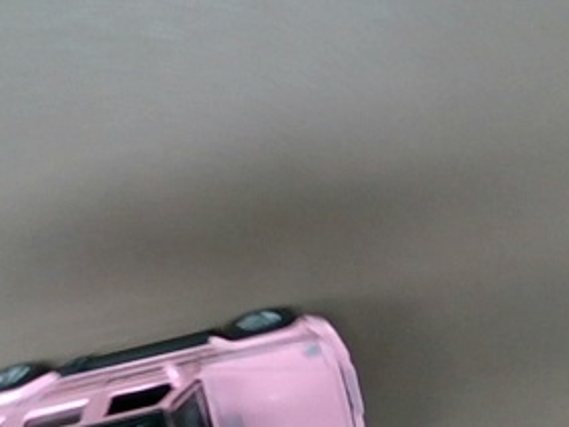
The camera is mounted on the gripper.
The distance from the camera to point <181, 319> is 23.1 centimetres.
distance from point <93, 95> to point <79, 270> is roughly 5.1 centimetres
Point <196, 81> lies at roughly 21.9 centimetres from the camera.
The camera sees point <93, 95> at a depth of 21.8 centimetres.
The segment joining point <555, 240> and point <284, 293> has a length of 8.1 centimetres.
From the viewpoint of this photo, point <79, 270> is 22.6 centimetres away.
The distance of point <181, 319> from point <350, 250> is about 5.4 centimetres.
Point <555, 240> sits 23.3 centimetres from the camera.
